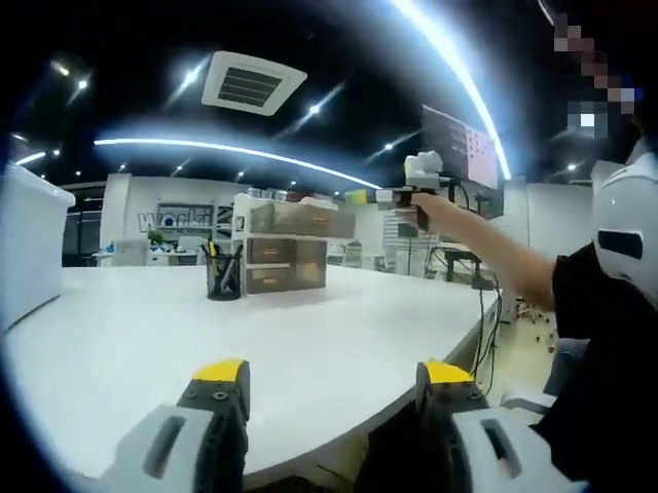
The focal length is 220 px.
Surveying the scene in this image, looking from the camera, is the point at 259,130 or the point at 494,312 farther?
the point at 259,130

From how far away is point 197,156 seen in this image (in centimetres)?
354.0

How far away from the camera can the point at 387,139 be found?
324.6cm

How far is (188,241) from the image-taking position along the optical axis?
3210 millimetres

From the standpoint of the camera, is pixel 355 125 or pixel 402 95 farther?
pixel 355 125

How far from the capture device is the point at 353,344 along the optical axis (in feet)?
0.87

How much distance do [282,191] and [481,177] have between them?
16.972 ft

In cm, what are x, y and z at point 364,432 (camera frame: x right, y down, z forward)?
(2.3, 12.9, 12.2)

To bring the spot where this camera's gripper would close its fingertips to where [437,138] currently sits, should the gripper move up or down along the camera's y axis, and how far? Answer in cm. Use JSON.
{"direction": "up", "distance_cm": 63.0}

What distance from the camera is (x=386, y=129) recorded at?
9.726 feet

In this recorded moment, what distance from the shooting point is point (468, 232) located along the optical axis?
321 millimetres

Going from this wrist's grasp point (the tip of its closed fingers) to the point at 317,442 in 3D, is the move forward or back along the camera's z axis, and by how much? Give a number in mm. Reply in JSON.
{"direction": "back", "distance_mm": 21}

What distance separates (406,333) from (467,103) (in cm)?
309.8

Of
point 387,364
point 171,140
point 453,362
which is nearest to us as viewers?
point 387,364

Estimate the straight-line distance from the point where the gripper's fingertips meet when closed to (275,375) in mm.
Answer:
99

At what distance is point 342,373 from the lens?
195 millimetres

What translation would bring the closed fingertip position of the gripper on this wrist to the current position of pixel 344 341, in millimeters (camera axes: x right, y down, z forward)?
(18, 58, 150)

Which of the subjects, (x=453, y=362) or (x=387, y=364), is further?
(x=453, y=362)

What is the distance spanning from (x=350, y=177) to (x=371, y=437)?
5213mm

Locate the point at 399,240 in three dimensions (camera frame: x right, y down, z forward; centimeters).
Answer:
(168.6, -49.1, 536.2)

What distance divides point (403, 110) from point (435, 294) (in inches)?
115.01

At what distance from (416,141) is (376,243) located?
2.98 metres

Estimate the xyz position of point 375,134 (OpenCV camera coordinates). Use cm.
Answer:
(70.6, -210.8, 313.5)

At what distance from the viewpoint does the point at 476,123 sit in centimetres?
219.0

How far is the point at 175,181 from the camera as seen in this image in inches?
155.67

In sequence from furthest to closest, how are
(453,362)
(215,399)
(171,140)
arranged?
(171,140), (453,362), (215,399)

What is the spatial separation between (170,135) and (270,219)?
12.897 ft
